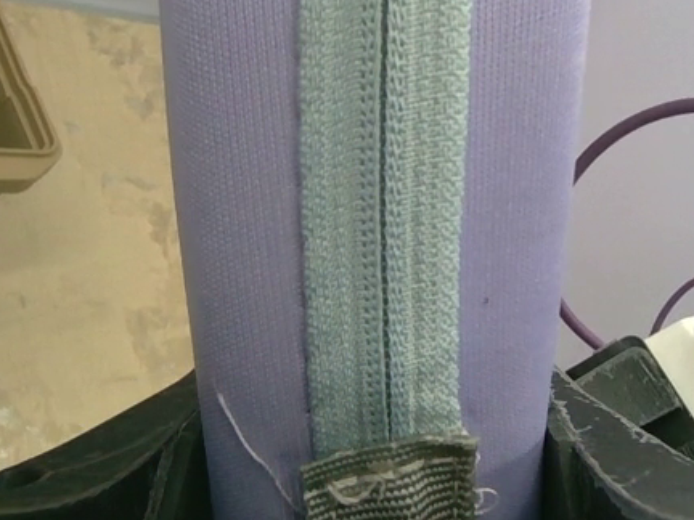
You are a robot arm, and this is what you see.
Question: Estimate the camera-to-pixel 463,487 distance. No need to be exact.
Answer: 3 in

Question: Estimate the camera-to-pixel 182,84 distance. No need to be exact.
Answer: 3 in

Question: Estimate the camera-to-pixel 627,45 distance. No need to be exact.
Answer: 32 in

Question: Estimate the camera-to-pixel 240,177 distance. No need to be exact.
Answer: 3 in

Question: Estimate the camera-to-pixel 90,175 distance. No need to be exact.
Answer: 31 in

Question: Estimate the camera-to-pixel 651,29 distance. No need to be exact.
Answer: 31 in

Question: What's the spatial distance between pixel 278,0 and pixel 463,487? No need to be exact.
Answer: 2 in

